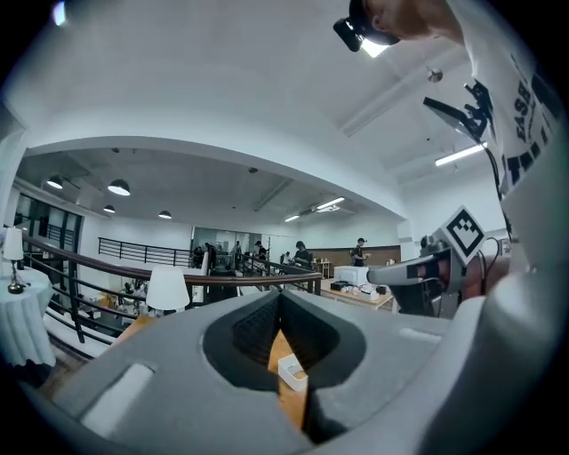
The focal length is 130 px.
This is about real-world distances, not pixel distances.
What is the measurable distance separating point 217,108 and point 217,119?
0.215 meters

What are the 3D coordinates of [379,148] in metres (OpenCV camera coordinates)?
(2.295, -1.848, 2.541)

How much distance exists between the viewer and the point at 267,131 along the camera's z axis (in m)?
1.440

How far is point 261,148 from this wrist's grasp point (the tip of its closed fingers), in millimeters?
1548

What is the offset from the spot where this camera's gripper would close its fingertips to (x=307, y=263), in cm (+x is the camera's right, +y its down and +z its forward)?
(62.0, 91.4, 325.9)

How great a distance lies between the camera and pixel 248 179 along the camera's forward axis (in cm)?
427.4

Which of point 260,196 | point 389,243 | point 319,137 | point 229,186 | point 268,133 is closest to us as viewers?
point 268,133

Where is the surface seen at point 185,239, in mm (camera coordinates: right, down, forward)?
(-4375, 602, 5263)

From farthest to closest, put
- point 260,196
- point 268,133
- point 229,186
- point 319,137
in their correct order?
point 260,196, point 229,186, point 319,137, point 268,133

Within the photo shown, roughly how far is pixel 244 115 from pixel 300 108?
110.2 cm

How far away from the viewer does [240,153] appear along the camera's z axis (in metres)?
1.226

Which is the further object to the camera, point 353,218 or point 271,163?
point 353,218

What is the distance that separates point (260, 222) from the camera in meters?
6.302

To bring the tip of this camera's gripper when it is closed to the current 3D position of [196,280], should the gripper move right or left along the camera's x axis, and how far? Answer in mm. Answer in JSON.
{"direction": "left", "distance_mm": 708}

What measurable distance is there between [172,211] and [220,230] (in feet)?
7.695

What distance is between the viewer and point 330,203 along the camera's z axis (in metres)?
4.516

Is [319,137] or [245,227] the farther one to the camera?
[245,227]

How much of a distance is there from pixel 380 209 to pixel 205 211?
626.6 cm

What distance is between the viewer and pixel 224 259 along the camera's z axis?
19.754ft

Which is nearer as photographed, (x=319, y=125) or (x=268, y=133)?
(x=268, y=133)

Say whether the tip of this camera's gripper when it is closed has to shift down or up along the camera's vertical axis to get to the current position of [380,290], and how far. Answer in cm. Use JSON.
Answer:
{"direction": "down", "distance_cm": 71.9}

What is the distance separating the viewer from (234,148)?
1195 millimetres

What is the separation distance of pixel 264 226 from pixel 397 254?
17.659ft

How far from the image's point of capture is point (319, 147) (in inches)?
71.92

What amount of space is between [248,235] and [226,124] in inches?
205.37

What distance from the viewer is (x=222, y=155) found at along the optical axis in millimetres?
1247

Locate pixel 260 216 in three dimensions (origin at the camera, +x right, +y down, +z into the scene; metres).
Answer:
(-1.047, -0.468, 6.351)
